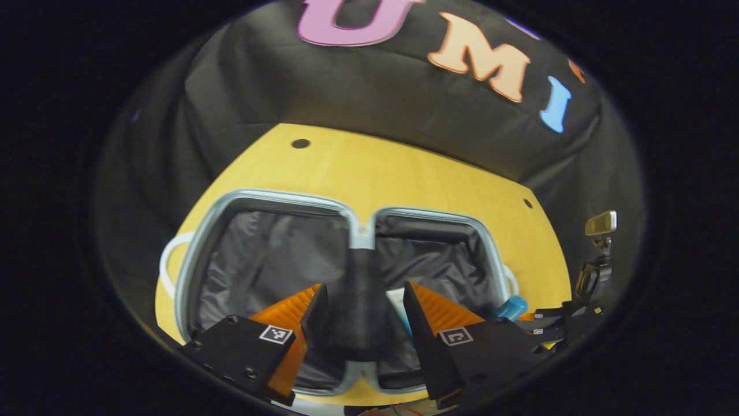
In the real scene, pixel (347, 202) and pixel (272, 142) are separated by 0.303 m, point to point.
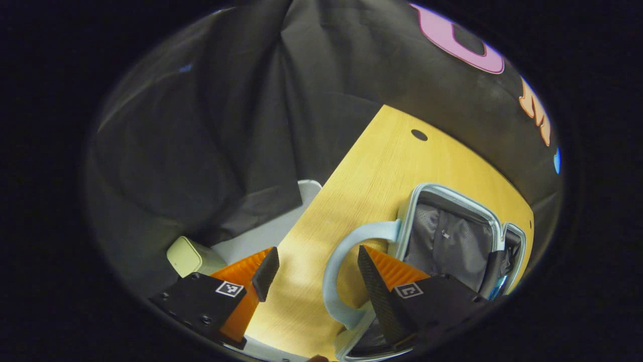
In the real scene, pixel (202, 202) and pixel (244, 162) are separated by 0.233 m, point to point.
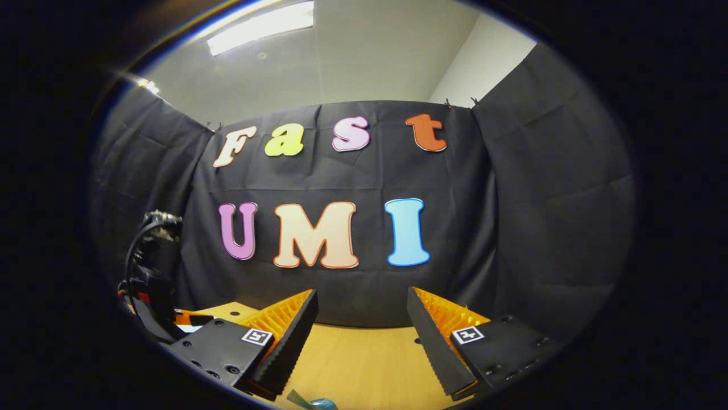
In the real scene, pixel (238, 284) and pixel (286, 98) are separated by 2.655 m, point to point.
